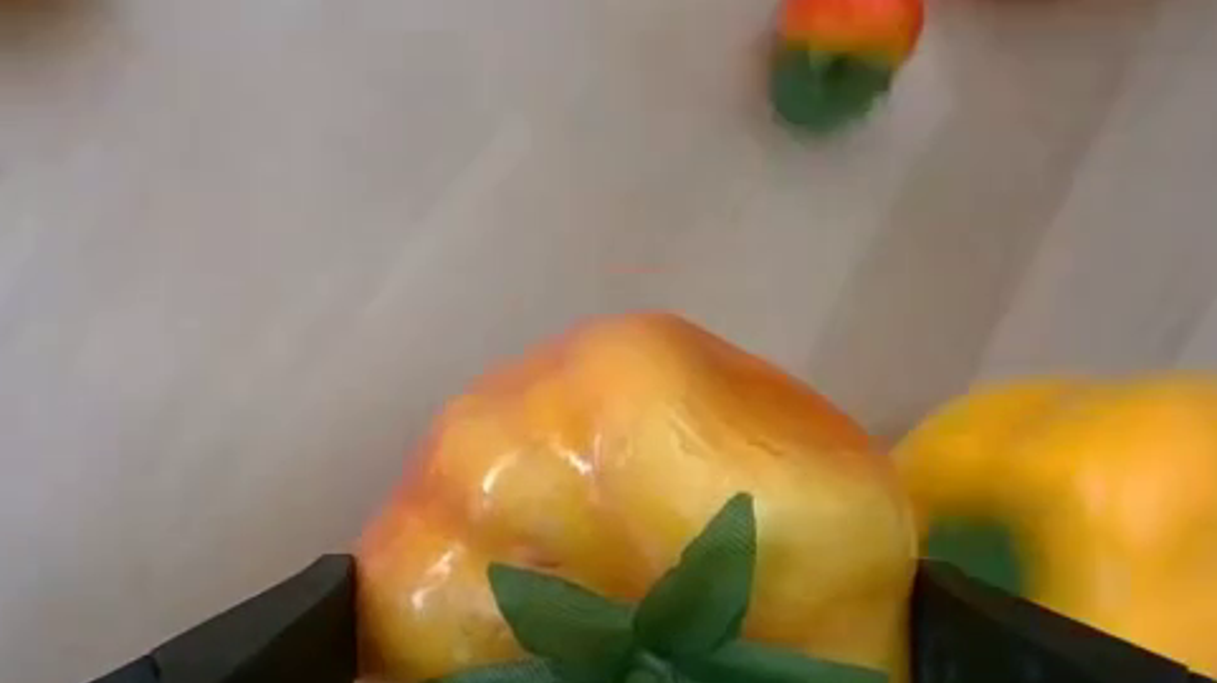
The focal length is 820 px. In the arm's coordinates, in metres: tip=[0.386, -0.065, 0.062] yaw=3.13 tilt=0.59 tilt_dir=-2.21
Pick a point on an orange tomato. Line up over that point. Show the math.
Orange tomato: at (631, 590)
Spot straight below the gripper: (606, 596)
Offset right in the image ≈ -0.006 m, after correcting for the viewing angle (in raw pixels, the point is right of the landing spot)
Offset up in the image ≈ 0.001 m
Image right, in the arm's axes = (cos(yaw), sin(yaw)) = (cos(3.13), sin(3.13)) = (-1.000, 0.012)
Image up, in the arm's axes = (-sin(yaw), cos(yaw)) = (-0.012, -1.000)
Move = offset right × image right + offset up × image up = -0.006 × (-1.000, 0.012) + 0.001 × (-0.012, -1.000) = (0.006, -0.001) m
Goal = tip + move = (0.386, -0.065) + (0.006, -0.001) = (0.392, -0.066) m
Length of the move = √(0.006² + (-0.001)²) = 0.006 m
Lined up before the move (within 0.02 m)? 0.006 < 0.02, so yes
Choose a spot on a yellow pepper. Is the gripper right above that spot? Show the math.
Yellow pepper: at (1132, 509)
Spot straight below the gripper: (606, 596)
Offset right in the image ≈ 0.104 m
Offset up in the image ≈ 0.012 m
Image right, in the arm's axes = (cos(yaw), sin(yaw)) = (cos(3.13), sin(3.13)) = (-1.000, 0.012)
Image up, in the arm's axes = (-sin(yaw), cos(yaw)) = (-0.012, -1.000)
Move = offset right × image right + offset up × image up = 0.104 × (-1.000, 0.012) + 0.012 × (-0.012, -1.000) = (-0.104, -0.011) m
Goal = tip + move = (0.386, -0.065) + (-0.104, -0.011) = (0.282, -0.076) m
Length of the move = √((-0.104)² + (-0.011)²) = 0.105 m
Lined up (within 0.02 m)? 0.105 ≥ 0.02, so no
